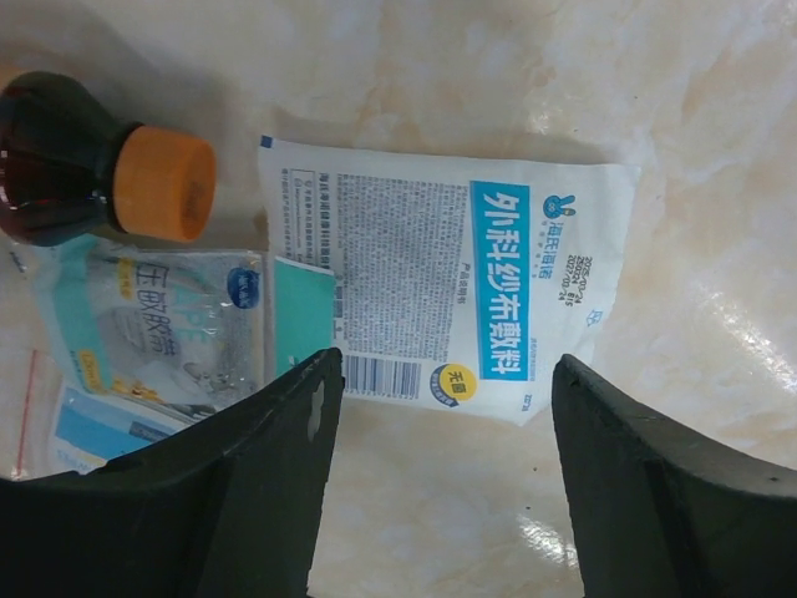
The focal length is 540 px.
As the crow flies, the orange cap at (167, 162) to the brown bottle at (31, 168) is 30 mm.
To grasp the orange cap at (167, 162), the gripper must open about 26 mm.
